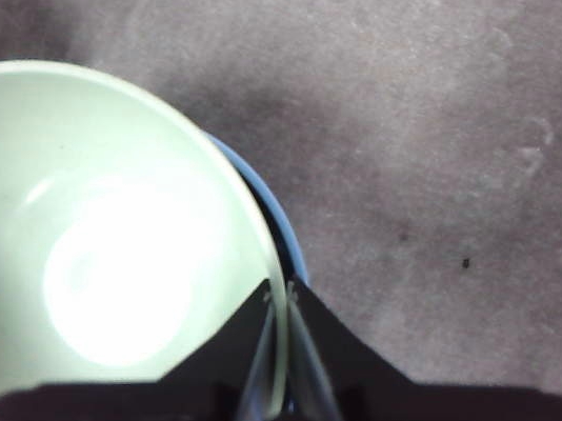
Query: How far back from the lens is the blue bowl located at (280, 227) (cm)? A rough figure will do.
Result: 15 centimetres
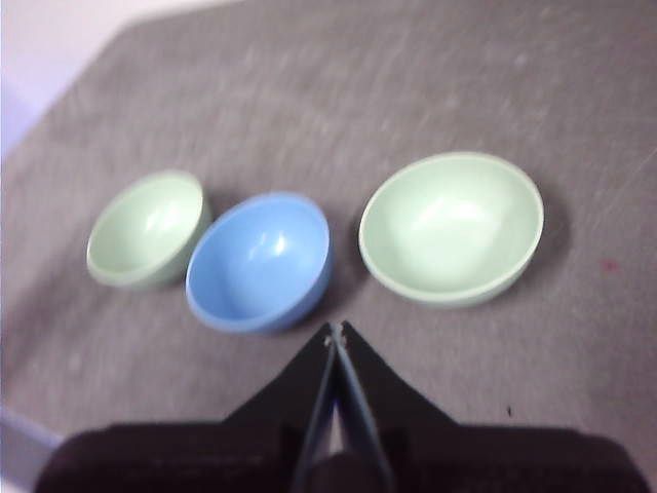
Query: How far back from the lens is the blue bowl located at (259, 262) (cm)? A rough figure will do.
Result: 46 centimetres
